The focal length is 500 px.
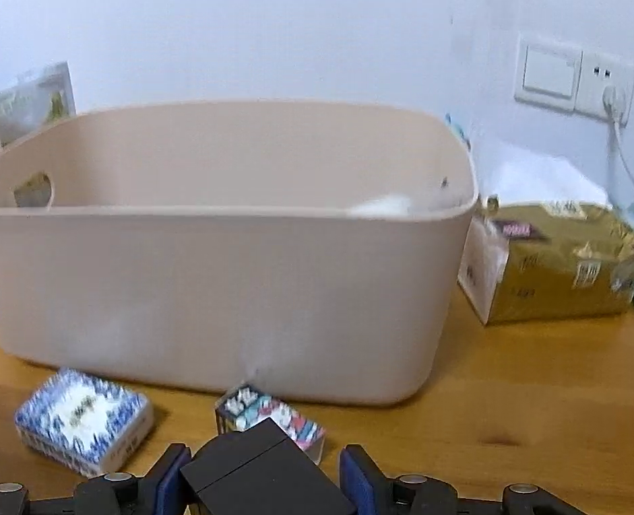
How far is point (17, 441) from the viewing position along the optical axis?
229mm

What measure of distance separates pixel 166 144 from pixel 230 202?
0.07m

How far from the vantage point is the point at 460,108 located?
617 mm

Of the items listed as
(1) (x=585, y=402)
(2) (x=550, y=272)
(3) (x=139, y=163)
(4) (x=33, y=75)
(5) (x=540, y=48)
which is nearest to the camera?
(1) (x=585, y=402)

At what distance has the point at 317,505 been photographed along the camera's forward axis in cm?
10.5

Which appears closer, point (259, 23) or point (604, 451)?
point (604, 451)

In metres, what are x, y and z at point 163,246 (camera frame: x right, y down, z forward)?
(-0.063, -0.006, 0.202)

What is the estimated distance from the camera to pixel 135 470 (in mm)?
220

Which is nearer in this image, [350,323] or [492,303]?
[350,323]

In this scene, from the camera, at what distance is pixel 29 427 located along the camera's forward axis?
21.4cm

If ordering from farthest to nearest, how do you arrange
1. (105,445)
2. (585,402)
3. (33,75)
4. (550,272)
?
(33,75) → (550,272) → (585,402) → (105,445)

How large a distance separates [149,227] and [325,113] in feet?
0.69

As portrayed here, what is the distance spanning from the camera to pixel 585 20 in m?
0.53

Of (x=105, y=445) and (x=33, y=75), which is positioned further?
(x=33, y=75)

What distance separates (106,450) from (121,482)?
0.14 meters

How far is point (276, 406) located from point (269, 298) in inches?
2.17

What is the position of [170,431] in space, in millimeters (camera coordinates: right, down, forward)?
(-76, 89, 243)

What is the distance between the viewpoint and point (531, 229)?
309 millimetres

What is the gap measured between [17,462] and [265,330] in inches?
6.04

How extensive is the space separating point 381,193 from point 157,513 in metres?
0.33

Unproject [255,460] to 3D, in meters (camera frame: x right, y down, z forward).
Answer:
(-0.014, 0.049, 0.114)

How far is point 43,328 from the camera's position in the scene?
24.9 centimetres

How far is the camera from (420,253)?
0.652ft
